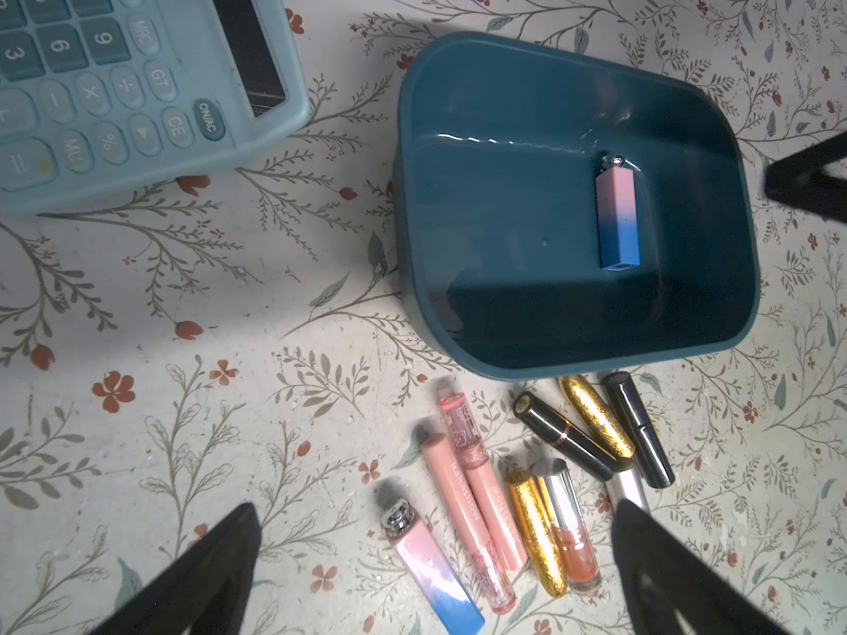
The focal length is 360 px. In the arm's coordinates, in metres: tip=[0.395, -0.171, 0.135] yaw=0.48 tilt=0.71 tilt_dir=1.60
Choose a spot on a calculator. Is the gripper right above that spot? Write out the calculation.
Calculator: pixel (99, 98)
Going straight down, the gripper lands at: (361, 444)
Gap right in the image ≈ -0.124 m
Gap up in the image ≈ 0.151 m
Image right, in the arm's axes = (cos(yaw), sin(yaw)) = (cos(0.48), sin(0.48)) = (0.887, 0.462)
Image up, in the arm's axes = (-sin(yaw), cos(yaw)) = (-0.462, 0.887)
Move = gap right * image right + gap up * image up = -0.124 * (0.887, 0.462) + 0.151 * (-0.462, 0.887) = (-0.180, 0.077) m
Target = tip + move = (0.395, -0.171) + (-0.180, 0.077) = (0.215, -0.094) m
Distance to move = sqrt((-0.180)^2 + 0.077^2) = 0.196 m
Lined up (within 0.02 m)? 0.196 >= 0.02, so no
